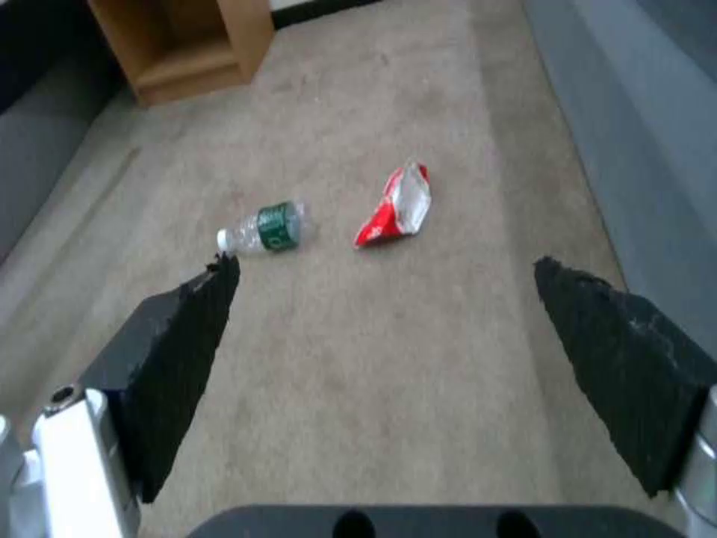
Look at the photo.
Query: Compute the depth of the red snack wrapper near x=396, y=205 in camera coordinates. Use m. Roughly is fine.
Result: Close to 0.59 m.
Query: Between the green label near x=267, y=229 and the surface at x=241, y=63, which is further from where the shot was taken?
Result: I'd go with the surface at x=241, y=63.
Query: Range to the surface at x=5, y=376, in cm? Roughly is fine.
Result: Close to 65 cm.
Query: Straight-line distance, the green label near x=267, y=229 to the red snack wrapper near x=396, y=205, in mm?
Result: Best guess: 226 mm.
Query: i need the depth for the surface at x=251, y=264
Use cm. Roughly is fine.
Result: The surface at x=251, y=264 sits about 66 cm away.
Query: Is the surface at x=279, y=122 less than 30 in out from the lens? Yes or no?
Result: no
